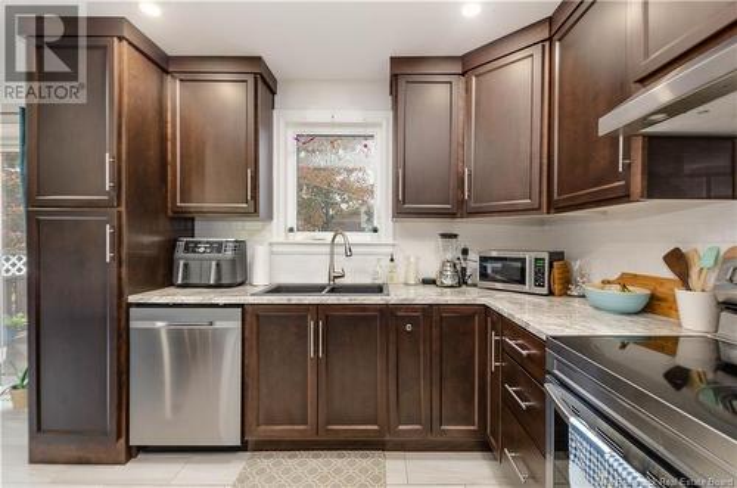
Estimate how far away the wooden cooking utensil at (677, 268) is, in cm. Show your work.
Edges: (664, 253), (691, 289)
Real size ≈ 18.4 cm
Apparent size = √((691 − 664)² + (289 − 253)²) = 45 px
Focal length ≈ 350 px
Distance from the camera = focal length × real size ÷ apparent size = 350 × 18.4 ÷ 45 = 143.1 cm
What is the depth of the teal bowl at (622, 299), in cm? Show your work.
Edges: (584, 293), (648, 302)
Real size ≈ 29.6 cm
Apparent size = √((648 − 584)² + (302 − 293)²) = 65 px
Distance from the camera = focal length × real size ÷ apparent size = 350 × 29.6 ÷ 65 = 159.4 cm
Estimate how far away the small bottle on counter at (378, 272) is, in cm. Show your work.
Edges: (378, 258), (378, 283)
Real size ≈ 18.5 cm
Apparent size = 283 − 258 = 25 px
Distance from the camera = focal length × real size ÷ apparent size = 350 × 18.5 ÷ 25 = 259.0 cm
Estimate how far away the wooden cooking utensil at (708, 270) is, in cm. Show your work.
Edges: (713, 245), (700, 290)
Real size ≈ 17.8 cm
Apparent size = √((713 − 700)² + (290 − 245)²) = 47 px
Distance from the camera = focal length × real size ÷ apparent size = 350 × 17.8 ÷ 47 = 132.6 cm
